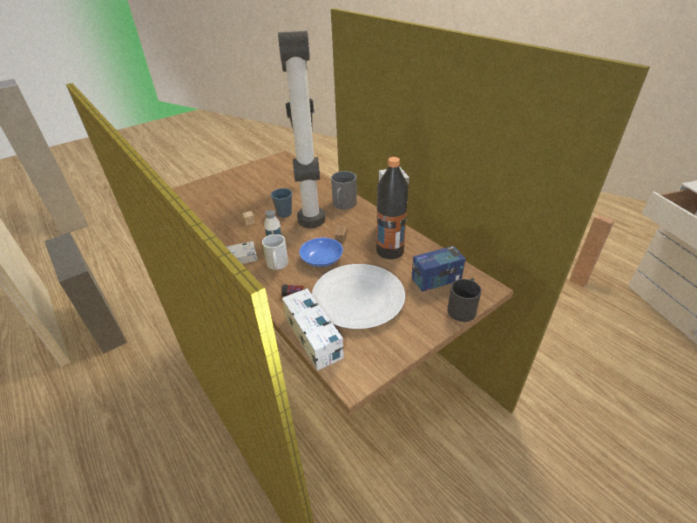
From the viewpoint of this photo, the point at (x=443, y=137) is 60.9 inches away.
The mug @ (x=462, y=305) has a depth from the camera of 41.6 inches.
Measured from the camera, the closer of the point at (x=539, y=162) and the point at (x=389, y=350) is the point at (x=389, y=350).
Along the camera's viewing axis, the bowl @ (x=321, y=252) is 52.4 inches out.
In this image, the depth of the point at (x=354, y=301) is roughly 45.5 inches.
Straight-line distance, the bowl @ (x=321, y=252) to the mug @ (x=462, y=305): 19.0 inches.
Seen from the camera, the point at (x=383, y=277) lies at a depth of 47.8 inches.
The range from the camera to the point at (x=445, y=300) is 45.5 inches.
